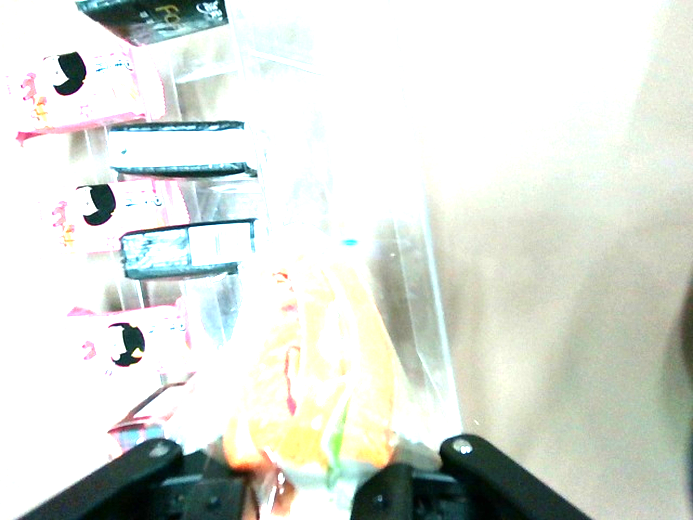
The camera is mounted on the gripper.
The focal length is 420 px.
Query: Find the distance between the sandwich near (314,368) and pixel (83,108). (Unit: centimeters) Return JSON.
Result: {"estimate_cm": 29.0}
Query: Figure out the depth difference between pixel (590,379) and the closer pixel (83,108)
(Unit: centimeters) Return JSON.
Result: {"estimate_cm": 6.4}
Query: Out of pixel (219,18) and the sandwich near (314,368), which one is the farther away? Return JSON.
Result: {"estimate": "pixel (219,18)"}
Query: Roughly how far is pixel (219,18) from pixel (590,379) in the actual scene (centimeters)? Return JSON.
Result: {"estimate_cm": 39.0}
